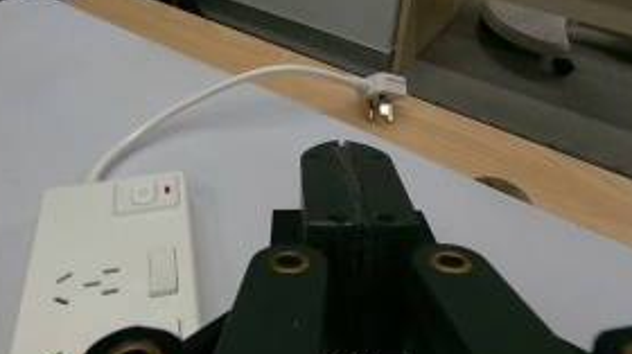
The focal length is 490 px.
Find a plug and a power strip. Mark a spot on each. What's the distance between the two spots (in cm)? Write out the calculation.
Plug: at (382, 89), depth ~ 40.5 cm
Power strip: at (111, 280), depth ~ 24.9 cm
Offset across the image ~ 20.2 cm
Depth offset = 40.5 - 24.9 = 15.6 cm
Straight-line distance = sqrt(offset across the image**2 + depth offset**2) = sqrt(20.2**2 + 15.6**2) = 25.5 cm
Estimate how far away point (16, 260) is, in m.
0.29
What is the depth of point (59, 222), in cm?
27.8
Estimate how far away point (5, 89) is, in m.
0.42
